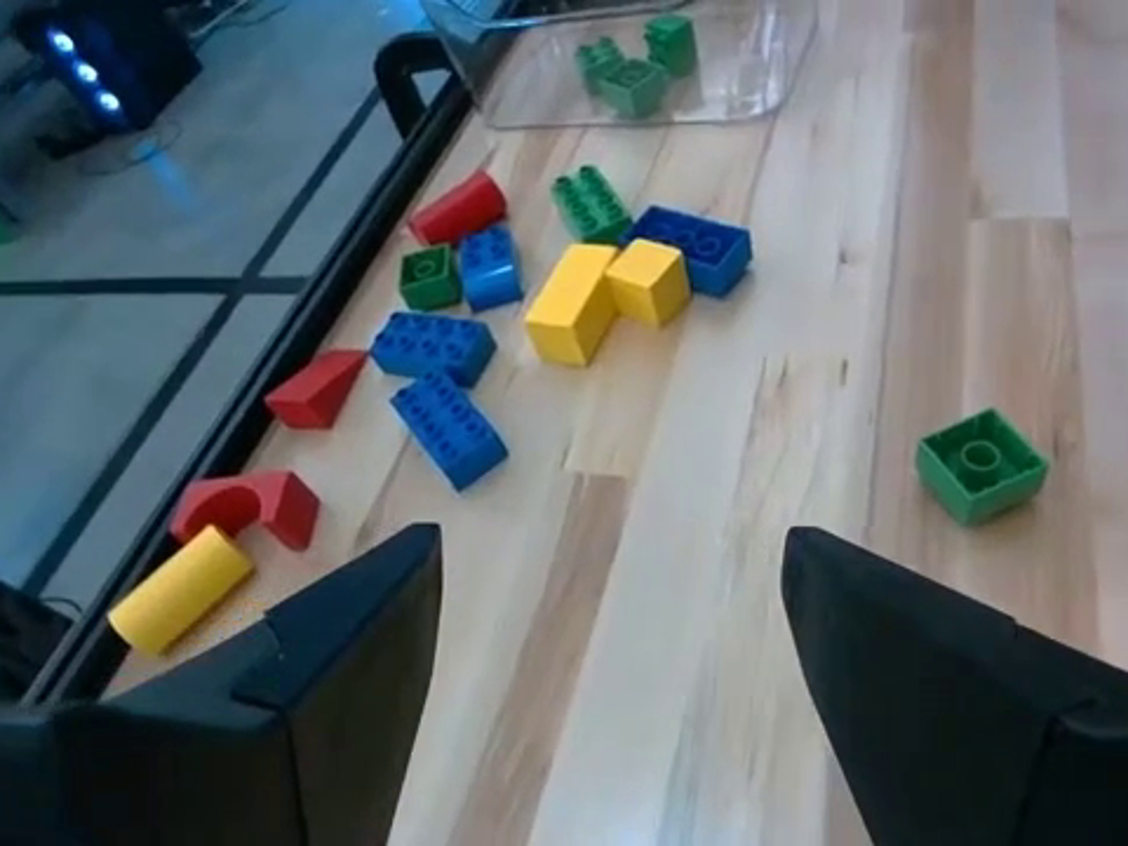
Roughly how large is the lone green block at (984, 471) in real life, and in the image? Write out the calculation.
Real size ≈ 3.8 cm
Opposite edges: (959, 421), (1005, 513)
Size in pixels = sqrt((1005 - 959)^2 + (513 - 421)^2) = 103 px
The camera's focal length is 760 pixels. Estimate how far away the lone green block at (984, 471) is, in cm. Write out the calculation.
Depth = focal length * real size / size in pixels = 760 * 3.8 / 103 = 28.0 cm
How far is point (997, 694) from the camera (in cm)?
6.3
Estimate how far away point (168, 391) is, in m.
1.977
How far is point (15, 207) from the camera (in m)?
2.959
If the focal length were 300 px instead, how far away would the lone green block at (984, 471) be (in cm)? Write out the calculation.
Depth = focal length * real size / size in pixels = 300 * 3.8 / 103 = 11.1 cm
